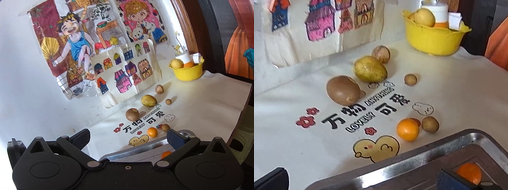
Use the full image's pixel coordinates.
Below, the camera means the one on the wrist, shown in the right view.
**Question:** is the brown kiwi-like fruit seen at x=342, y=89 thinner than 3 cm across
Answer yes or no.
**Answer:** No.

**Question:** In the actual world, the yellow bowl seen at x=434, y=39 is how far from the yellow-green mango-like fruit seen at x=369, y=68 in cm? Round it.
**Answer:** The distance is about 26 cm.

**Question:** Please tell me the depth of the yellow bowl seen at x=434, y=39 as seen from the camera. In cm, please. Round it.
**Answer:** Close to 60 cm.

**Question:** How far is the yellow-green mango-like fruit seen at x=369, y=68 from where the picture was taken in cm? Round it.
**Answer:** I'd say 47 cm.

